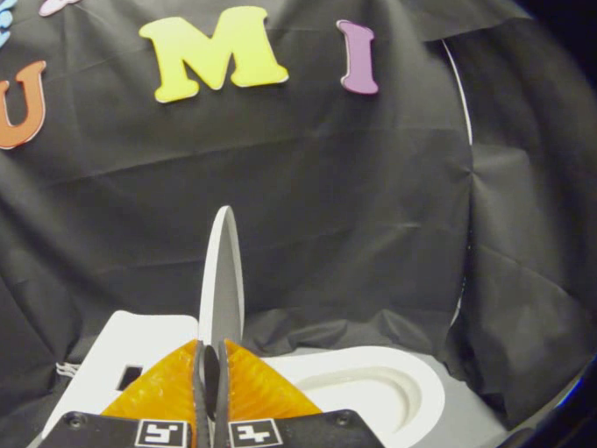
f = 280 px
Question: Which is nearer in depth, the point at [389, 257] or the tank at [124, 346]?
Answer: tank at [124, 346]

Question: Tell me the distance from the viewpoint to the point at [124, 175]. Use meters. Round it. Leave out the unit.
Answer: 0.75

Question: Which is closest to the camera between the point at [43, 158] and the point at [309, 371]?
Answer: point at [309, 371]

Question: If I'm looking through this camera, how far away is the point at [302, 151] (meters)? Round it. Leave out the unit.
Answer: 0.87

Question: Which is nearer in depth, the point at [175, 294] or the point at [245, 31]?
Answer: point at [245, 31]

